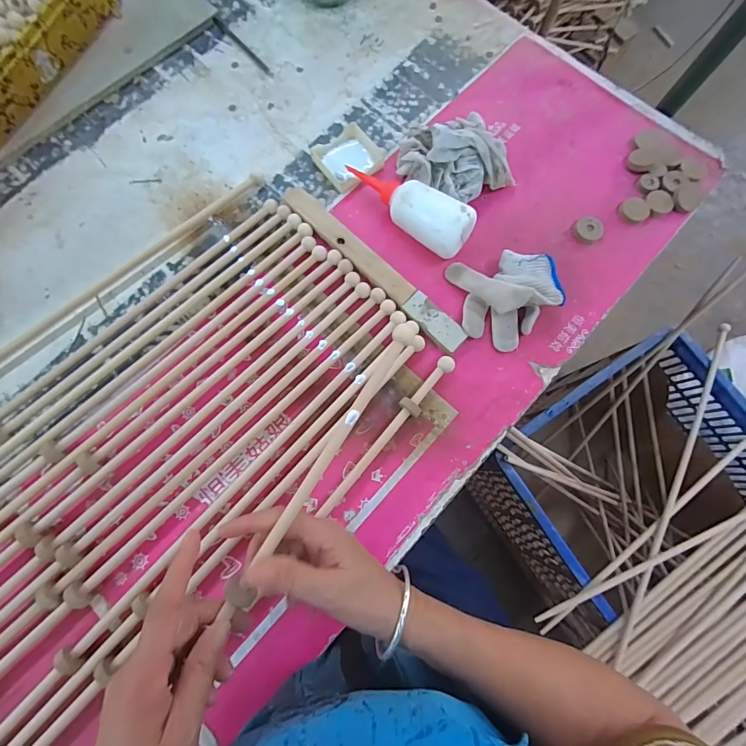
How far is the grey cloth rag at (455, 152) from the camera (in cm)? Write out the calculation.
Edge pixels: (396, 172), (511, 173)
Physical span ≈ 14.8 cm
Span in pixels = √((511 - 396)² + (173 - 172)²) = 115 px
Focal length ≈ 370 px
Distance from the camera = focal length × physical span / span in pixels = 370 × 14.8 / 115 = 47.6 cm
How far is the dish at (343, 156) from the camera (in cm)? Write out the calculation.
Edge pixels: (323, 174), (372, 141)
Physical span ≈ 8.0 cm
Span in pixels = √((372 - 323)² + (174 - 141)²) = 59 px
Distance from the camera = focal length × physical span / span in pixels = 370 × 8.0 / 59 = 50.2 cm
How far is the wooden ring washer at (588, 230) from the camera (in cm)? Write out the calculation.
Edge pixels: (572, 230), (604, 230)
Physical span ≈ 4.1 cm
Span in pixels = 604 - 572 = 32 px
Distance from the camera = focal length × physical span / span in pixels = 370 × 4.1 / 32 = 47.4 cm
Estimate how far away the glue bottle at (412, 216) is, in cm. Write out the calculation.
Edge pixels: (346, 167), (465, 243)
Physical span ≈ 17.5 cm
Span in pixels = √((465 - 346)² + (243 - 167)²) = 141 px
Distance from the camera = focal length × physical span / span in pixels = 370 × 17.5 / 141 = 45.9 cm
